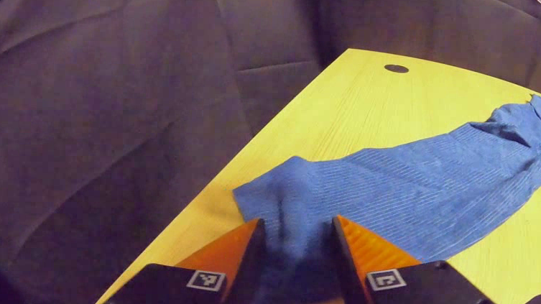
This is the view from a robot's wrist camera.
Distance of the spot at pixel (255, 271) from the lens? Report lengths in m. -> About 0.112 m.
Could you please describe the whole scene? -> A piece of blue, finely striped or ribbed fabric lies on a yellow, wood-grained surface that has a dark oval hole near its far corner. Two gripper fingers with orange parts and black-and-white square markers reach in from the bottom, over the near part of the fabric. Dark, creased material fills the background.
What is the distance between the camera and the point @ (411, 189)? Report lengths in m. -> Roughly 0.163 m from the viewpoint.
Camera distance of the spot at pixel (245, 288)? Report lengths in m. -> It's roughly 0.089 m from the lens.
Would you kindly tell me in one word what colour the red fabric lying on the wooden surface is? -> Blue
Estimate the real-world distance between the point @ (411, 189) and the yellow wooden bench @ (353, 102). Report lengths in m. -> Straight line: 0.186 m.
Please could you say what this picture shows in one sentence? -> The picture shows a gripper with orange and black fingers over a piece of blue fabric spread on a yellow wood-grained surface, with dark material behind it.
